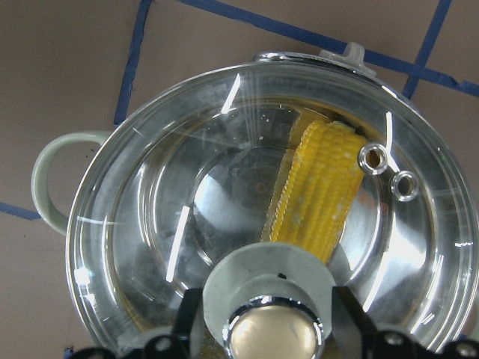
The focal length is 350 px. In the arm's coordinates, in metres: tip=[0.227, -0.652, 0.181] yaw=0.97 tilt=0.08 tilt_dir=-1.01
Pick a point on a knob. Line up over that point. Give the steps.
Knob: pixel (274, 336)
Going straight down, the gripper lands at: (266, 304)
Offset right in the image ≈ 0.003 m
Offset up in the image ≈ -0.008 m
Image right, in the arm's axes = (cos(yaw), sin(yaw)) = (cos(0.97), sin(0.97)) = (0.565, 0.825)
Image up, in the arm's axes = (-sin(yaw), cos(yaw)) = (-0.825, 0.565)
Move = offset right × image right + offset up × image up = 0.003 × (0.565, 0.825) + (-0.008) × (-0.825, 0.565) = (0.008, -0.002) m
New position = tip + move = (0.227, -0.652) + (0.008, -0.002) = (0.235, -0.654) m
Distance to move = √(0.008² + (-0.002)²) = 0.008 m
Lined up to begin with (within 0.02 m)? 0.008 < 0.02, so yes
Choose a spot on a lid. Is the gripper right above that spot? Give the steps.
Lid: pixel (150, 224)
Going straight down, the gripper lands at: (266, 304)
Offset right in the image ≈ -0.081 m
Offset up in the image ≈ 0.009 m
Image right, in the arm's axes = (cos(yaw), sin(yaw)) = (cos(0.97), sin(0.97)) = (0.565, 0.825)
Image up, in the arm's axes = (-sin(yaw), cos(yaw)) = (-0.825, 0.565)
Move = offset right × image right + offset up × image up = -0.081 × (0.565, 0.825) + 0.009 × (-0.825, 0.565) = (-0.053, -0.062) m
New position = tip + move = (0.227, -0.652) + (-0.053, -0.062) = (0.174, -0.714) m
Distance to move = √((-0.053)² + (-0.062)²) = 0.082 m
Lined up (within 0.02 m)? 0.082 ≥ 0.02, so no
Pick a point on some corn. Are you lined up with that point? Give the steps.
Corn: pixel (318, 194)
Going straight down, the gripper lands at: (266, 304)
Offset right in the image ≈ 0.038 m
Offset up in the image ≈ 0.032 m
Image right, in the arm's axes = (cos(yaw), sin(yaw)) = (cos(0.97), sin(0.97)) = (0.565, 0.825)
Image up, in the arm's axes = (-sin(yaw), cos(yaw)) = (-0.825, 0.565)
Move = offset right × image right + offset up × image up = 0.038 × (0.565, 0.825) + 0.032 × (-0.825, 0.565) = (-0.005, 0.049) m
New position = tip + move = (0.227, -0.652) + (-0.005, 0.049) = (0.222, -0.603) m
Distance to move = √((-0.005)² + 0.049²) = 0.049 m
Lined up (within 0.02 m)? 0.049 ≥ 0.02, so no
